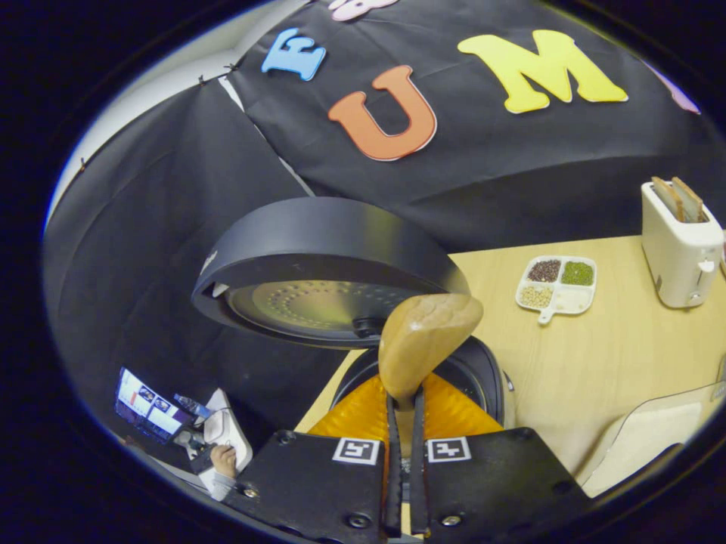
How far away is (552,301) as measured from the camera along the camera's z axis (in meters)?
0.348

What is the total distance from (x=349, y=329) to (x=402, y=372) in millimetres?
182

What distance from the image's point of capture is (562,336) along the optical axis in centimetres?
29.4

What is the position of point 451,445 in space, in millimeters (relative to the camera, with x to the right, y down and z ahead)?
(26, 64, 56)

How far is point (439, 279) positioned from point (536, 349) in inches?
13.59

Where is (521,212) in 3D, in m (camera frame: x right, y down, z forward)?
(0.422, -0.189, 0.540)

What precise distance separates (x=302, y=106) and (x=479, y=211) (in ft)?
2.116

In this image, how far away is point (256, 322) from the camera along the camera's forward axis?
0.221 metres

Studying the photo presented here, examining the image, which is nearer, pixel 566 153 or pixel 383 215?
pixel 383 215

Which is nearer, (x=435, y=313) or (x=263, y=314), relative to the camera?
(x=435, y=313)

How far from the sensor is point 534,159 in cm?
42.4

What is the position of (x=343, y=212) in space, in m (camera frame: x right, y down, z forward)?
(-0.010, -0.033, 0.115)

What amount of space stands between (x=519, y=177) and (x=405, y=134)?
33.4 cm

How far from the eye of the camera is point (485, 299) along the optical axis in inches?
18.89

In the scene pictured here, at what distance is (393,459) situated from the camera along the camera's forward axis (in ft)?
0.193

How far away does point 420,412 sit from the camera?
8.7 cm

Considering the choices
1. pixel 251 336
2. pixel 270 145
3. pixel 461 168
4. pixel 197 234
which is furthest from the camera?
pixel 251 336

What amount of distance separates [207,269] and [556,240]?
753 millimetres

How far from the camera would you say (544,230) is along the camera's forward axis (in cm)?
52.6

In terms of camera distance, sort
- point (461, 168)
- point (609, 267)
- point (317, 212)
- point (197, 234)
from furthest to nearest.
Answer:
point (197, 234)
point (461, 168)
point (609, 267)
point (317, 212)

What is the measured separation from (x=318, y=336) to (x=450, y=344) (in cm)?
21.7

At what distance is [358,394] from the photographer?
0.110 meters
